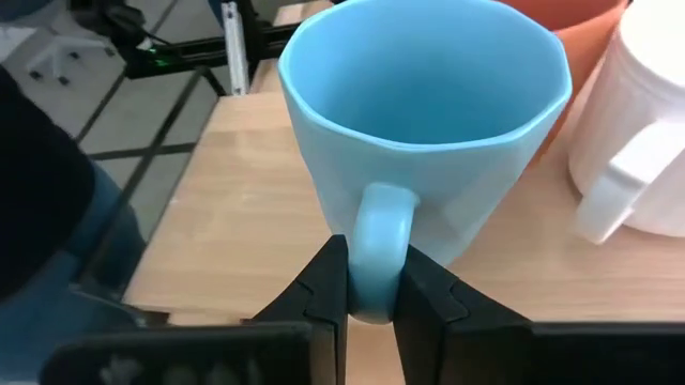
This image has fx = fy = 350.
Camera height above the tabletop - 18.5cm
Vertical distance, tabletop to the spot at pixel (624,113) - 7.1cm
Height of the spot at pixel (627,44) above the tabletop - 9.1cm
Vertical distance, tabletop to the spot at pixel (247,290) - 0.0cm
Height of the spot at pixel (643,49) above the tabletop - 9.1cm
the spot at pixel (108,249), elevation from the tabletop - 1.5cm
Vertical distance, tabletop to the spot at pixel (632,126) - 6.9cm
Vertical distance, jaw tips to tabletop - 8.6cm
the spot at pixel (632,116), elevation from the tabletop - 7.3cm
